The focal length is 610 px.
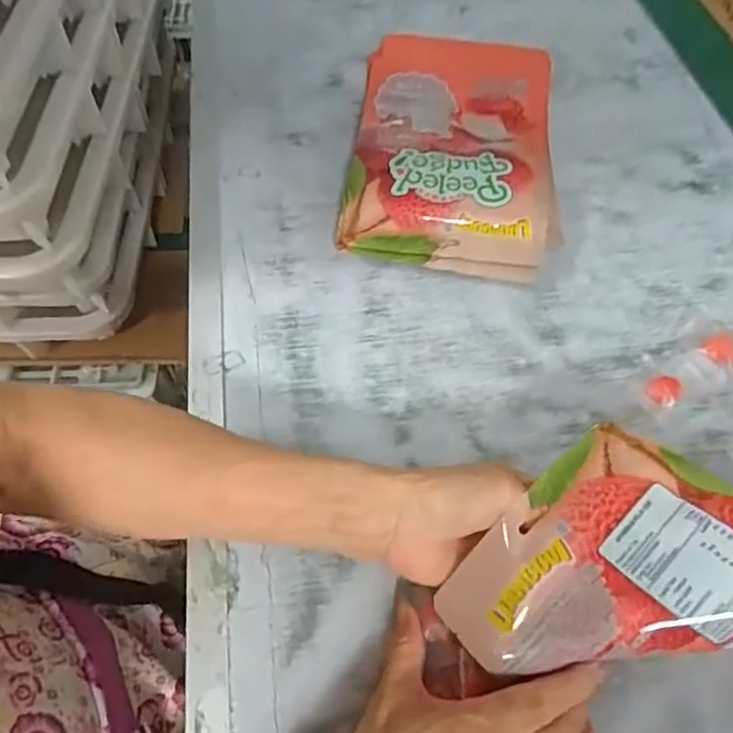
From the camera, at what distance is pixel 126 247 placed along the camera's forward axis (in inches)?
27.25

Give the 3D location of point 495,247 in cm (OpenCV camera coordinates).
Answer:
(9.9, -9.2, 47.3)

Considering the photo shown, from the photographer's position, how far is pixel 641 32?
62.7 centimetres

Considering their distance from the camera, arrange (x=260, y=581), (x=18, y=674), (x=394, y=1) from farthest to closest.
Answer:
(x=394, y=1), (x=260, y=581), (x=18, y=674)

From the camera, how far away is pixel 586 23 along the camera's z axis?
0.636m

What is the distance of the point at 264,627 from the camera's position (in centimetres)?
36.0

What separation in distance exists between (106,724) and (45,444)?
16.2cm

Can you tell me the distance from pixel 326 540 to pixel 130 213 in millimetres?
505

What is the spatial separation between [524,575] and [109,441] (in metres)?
0.229

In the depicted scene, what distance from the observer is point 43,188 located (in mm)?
437

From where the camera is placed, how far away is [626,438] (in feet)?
1.140

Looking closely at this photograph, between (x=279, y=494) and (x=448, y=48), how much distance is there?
466mm

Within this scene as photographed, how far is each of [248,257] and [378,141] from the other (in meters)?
0.155

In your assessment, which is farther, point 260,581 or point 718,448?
point 718,448

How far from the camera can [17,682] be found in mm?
300

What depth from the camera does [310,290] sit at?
0.472 metres

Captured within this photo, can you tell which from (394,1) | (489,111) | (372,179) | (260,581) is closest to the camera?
(260,581)

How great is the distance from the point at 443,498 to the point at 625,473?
9.9cm

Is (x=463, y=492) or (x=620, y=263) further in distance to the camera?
(x=620, y=263)

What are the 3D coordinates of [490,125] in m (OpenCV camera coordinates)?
(0.108, -0.211, 0.539)

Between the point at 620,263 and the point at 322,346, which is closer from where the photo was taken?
the point at 322,346

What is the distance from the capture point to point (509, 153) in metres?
0.512

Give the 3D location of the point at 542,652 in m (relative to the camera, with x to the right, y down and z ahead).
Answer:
(0.089, 0.145, 0.309)
